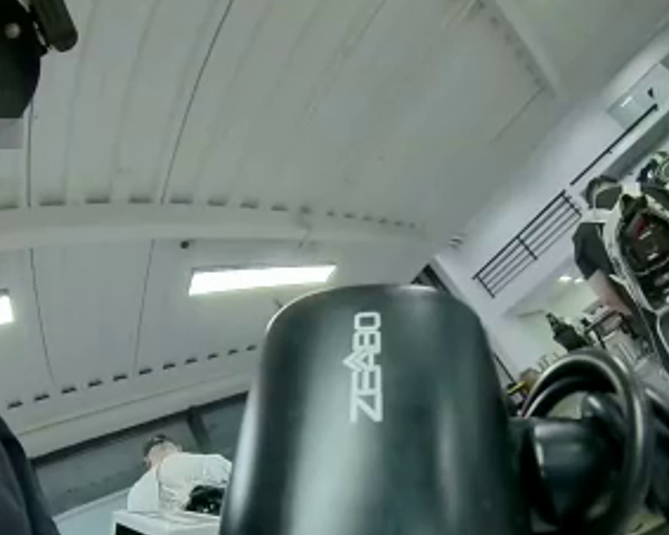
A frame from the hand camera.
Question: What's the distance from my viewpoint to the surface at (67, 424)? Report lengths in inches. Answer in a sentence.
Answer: The camera sees the surface at (67, 424) at a depth of 106.8 inches.

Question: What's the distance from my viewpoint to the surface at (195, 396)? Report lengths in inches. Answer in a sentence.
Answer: The camera sees the surface at (195, 396) at a depth of 142.8 inches.

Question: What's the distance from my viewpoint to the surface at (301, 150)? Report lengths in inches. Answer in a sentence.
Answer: The camera sees the surface at (301, 150) at a depth of 98.9 inches.

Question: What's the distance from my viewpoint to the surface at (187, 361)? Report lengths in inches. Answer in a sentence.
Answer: The camera sees the surface at (187, 361) at a depth of 139.6 inches.

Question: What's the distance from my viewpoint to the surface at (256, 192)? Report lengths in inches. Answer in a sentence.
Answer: The camera sees the surface at (256, 192) at a depth of 101.6 inches.

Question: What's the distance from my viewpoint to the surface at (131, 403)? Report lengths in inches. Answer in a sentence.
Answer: The camera sees the surface at (131, 403) at a depth of 123.0 inches.

